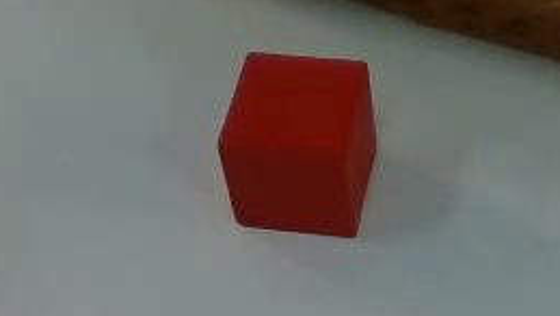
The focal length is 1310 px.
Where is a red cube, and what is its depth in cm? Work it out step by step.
Location: (295, 143)
Endpoints: (289, 231), (306, 56)
Size in pixels = √((306 - 289)² + (231 - 56)²) = 176 px
True size ≈ 6.6 cm
Depth = focal length · true size / size in pixels = 1310 · 6.6 / 176 = 49.1 cm
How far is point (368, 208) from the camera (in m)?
0.51
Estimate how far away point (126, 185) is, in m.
0.53
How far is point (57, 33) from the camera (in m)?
0.59
